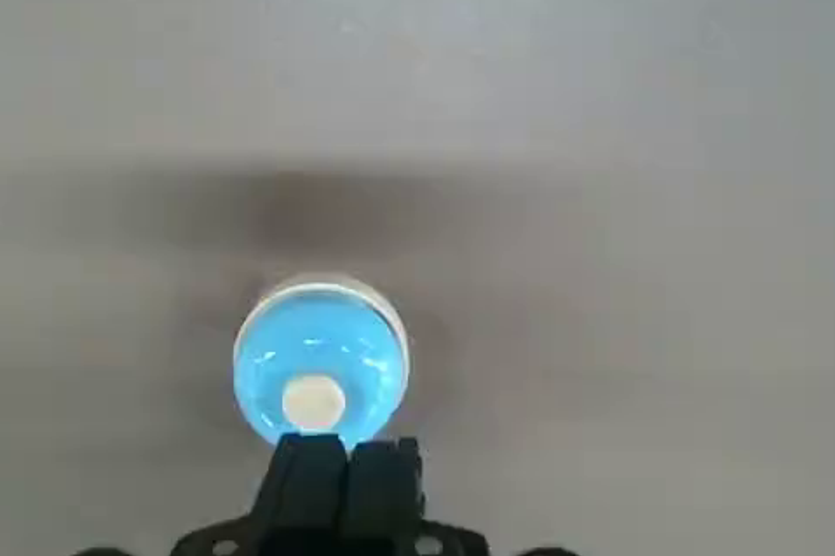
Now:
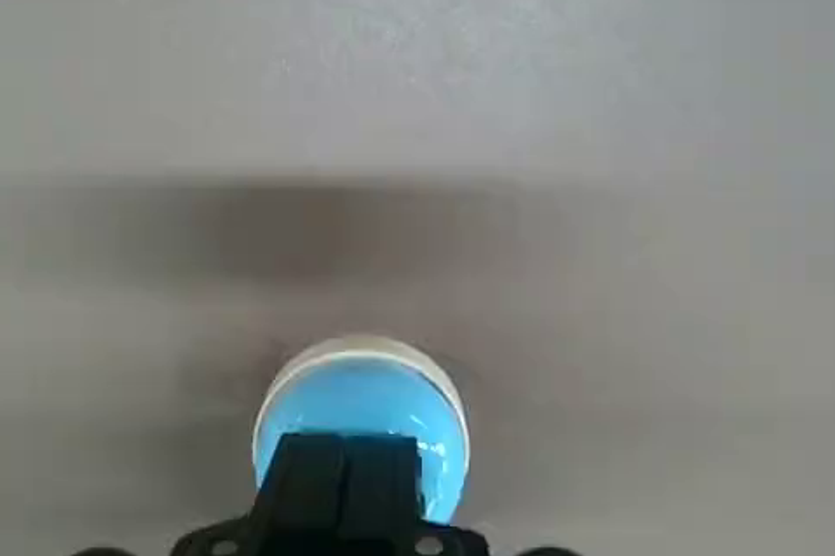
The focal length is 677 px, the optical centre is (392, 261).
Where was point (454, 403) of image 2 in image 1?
[398, 331]
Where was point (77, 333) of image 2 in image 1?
[93, 269]
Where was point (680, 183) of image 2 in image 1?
[581, 153]
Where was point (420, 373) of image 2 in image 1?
[371, 306]
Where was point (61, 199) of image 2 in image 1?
[81, 160]
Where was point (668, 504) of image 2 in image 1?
[573, 416]
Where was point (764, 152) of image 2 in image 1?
[649, 129]
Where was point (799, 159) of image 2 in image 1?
[677, 135]
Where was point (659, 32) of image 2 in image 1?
[563, 30]
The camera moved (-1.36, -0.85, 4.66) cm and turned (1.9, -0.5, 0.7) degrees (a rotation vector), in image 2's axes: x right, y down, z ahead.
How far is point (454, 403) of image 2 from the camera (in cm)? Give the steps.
In image 1: (398, 331)
Lens distortion: small
Without the rotation = (398, 331) rotated by (-1.9, 0.5, -0.7) degrees = (405, 354)
Parallax in x = 405 - 454 = -49 px
Pixels from centre = 405 - 392 = 13 px
Depth = (focal length * move right - pixels from centre * move ahead) / parallax = (677 * (-1.36) - 13 * 4.66) / (-49) = (-920.72 - 60.58) / (-49) = -981.3 / (-49) = 20.0 cm
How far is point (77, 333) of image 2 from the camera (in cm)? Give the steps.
In image 1: (93, 269)
Lens distortion: small
Without the rotation = (93, 269) rotated by (-1.9, 0.5, -0.7) degrees = (100, 295)
Parallax in y = 295 - 333 = -38 px
Pixels from centre = 295 - 261 = 34 px
Depth = (focal length * move down - pixels from centre * move ahead) / parallax = (677 * (-0.85) - 34 * 4.66) / (-38) = (-575.45 - 158.44) / (-38) = -733.89 / (-38) = 19.3 cm
